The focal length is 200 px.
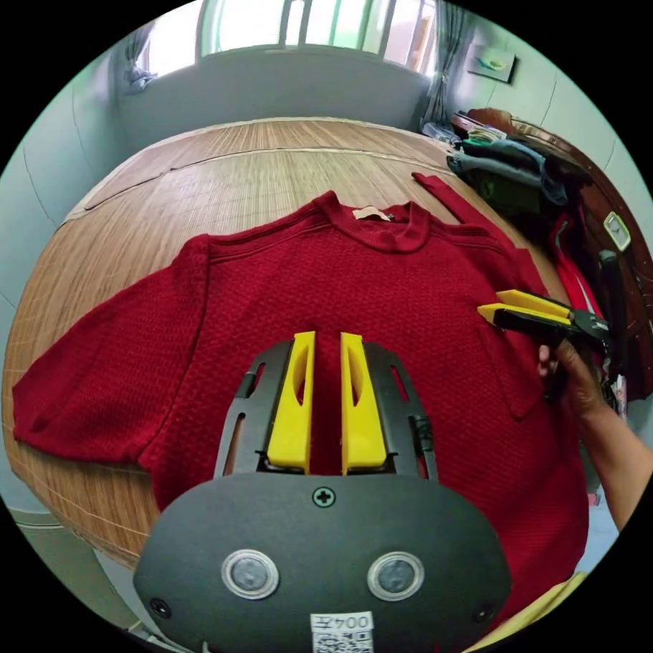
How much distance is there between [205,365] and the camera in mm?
150

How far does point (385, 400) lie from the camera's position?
0.080m

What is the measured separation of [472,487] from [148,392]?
316mm

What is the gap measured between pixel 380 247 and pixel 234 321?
0.642 ft

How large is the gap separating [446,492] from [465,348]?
197 mm

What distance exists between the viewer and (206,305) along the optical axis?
173 mm

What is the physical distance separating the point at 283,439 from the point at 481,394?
0.214 metres

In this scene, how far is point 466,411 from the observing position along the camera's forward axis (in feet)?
0.527

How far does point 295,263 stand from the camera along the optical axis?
0.707ft

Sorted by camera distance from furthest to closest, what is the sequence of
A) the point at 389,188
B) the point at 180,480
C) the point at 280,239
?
the point at 389,188
the point at 280,239
the point at 180,480

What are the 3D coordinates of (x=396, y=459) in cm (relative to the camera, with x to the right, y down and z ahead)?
(2.5, 4.6, 5.8)

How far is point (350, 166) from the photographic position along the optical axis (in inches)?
15.27

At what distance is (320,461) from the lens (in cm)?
12.8

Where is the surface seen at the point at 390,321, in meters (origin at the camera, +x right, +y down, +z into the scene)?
(0.064, -0.005, 0.198)

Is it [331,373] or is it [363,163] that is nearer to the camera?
[331,373]

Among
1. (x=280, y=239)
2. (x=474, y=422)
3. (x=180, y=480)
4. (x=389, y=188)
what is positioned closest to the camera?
(x=180, y=480)

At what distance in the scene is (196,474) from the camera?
10.9 cm

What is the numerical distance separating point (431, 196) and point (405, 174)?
10.6 centimetres

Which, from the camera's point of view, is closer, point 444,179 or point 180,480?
point 180,480

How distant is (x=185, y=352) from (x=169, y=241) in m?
0.198

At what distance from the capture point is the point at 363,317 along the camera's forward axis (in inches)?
7.58

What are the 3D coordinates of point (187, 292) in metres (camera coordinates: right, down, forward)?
(-0.140, -0.036, 0.174)

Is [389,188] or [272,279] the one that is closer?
[272,279]
